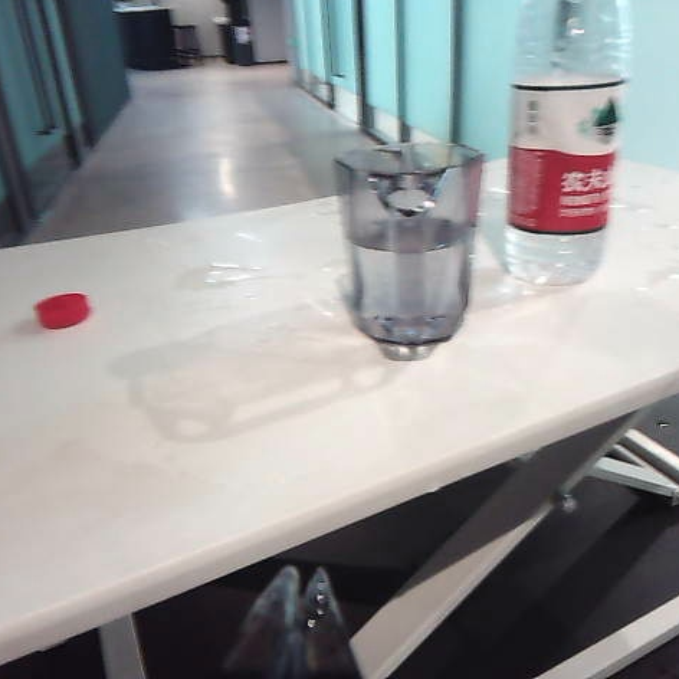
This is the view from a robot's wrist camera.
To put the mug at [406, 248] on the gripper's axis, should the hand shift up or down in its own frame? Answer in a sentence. Shift down.
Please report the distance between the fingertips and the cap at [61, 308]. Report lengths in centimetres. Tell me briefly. Estimated at 38.9cm.
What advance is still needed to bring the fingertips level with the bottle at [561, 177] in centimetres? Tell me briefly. Approximately 34.2cm.
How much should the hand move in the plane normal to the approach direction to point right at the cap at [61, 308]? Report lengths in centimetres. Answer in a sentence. You'd move 19.3cm left and 11.3cm down.
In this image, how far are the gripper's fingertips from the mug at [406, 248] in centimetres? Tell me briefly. Around 26.4cm to the mug at [406, 248].
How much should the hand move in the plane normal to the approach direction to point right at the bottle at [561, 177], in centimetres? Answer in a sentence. Go 12.8cm right and 3.2cm down.
